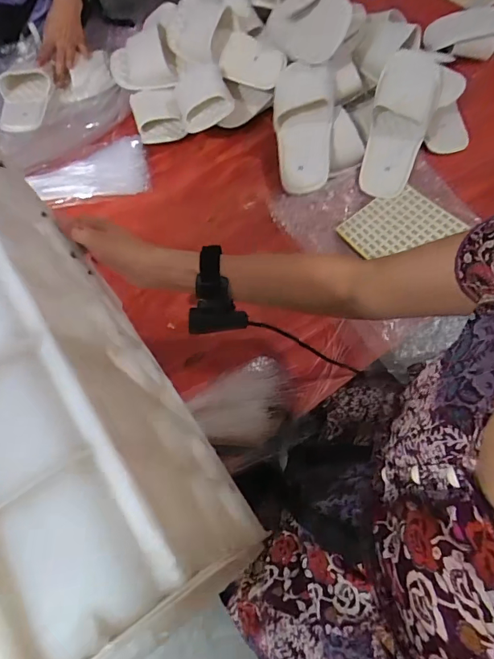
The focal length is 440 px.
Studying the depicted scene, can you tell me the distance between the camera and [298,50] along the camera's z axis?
2.502ft

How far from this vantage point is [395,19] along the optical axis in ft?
2.627

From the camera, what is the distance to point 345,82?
2.474ft

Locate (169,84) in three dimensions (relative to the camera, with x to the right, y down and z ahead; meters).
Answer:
(-0.148, -0.466, 0.838)

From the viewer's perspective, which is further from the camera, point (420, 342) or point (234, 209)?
point (234, 209)

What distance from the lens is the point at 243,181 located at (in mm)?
803

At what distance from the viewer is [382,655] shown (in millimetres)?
366

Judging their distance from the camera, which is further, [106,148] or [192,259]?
[106,148]

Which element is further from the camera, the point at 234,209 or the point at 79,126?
the point at 79,126

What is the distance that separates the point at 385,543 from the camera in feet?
1.037

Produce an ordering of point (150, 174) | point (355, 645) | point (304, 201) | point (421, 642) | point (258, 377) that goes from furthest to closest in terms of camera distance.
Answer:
1. point (150, 174)
2. point (304, 201)
3. point (258, 377)
4. point (355, 645)
5. point (421, 642)

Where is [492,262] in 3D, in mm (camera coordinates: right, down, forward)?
(178, -49, 320)

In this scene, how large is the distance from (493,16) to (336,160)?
44.5 cm

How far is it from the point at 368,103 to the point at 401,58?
8.5cm

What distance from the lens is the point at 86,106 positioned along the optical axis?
0.914 meters

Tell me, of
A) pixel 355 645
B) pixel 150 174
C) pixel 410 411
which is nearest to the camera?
pixel 410 411

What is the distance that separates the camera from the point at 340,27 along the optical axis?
0.765 m

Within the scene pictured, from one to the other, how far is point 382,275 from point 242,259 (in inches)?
5.80

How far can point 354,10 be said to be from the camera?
757 millimetres

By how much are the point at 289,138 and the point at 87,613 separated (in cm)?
73.1

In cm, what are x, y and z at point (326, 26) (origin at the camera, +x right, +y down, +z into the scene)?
(13.2, -50.4, 73.2)

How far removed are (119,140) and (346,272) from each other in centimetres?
61.6

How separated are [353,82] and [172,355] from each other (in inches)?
22.17
